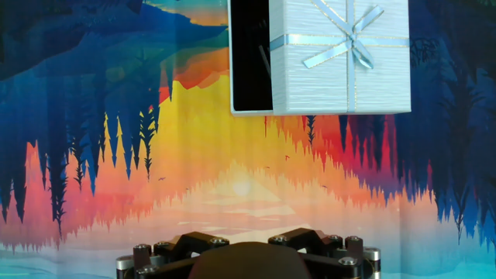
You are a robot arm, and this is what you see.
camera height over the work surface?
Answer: The lens's height over the work surface is 44.5 centimeters.
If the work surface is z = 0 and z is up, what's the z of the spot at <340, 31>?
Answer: Relative to the work surface, the height of the spot at <340, 31> is 8.4 centimeters.
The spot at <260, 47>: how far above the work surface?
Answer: The spot at <260, 47> is 4.9 centimeters above the work surface.
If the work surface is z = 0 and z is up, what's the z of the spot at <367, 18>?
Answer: Measured up from the work surface, the spot at <367, 18> is at 7.6 centimeters.
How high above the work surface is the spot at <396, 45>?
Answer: Relative to the work surface, the height of the spot at <396, 45> is 6.4 centimeters.
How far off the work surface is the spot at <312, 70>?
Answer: Relative to the work surface, the height of the spot at <312, 70> is 9.2 centimeters.
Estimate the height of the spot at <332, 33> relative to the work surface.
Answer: Measured up from the work surface, the spot at <332, 33> is at 8.6 centimeters.
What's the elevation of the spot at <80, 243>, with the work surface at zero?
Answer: The spot at <80, 243> is 0.0 centimeters above the work surface.
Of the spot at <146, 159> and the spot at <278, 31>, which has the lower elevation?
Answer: The one that's lower is the spot at <146, 159>.
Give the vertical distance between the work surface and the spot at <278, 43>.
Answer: The spot at <278, 43> is 9.1 centimeters above the work surface.
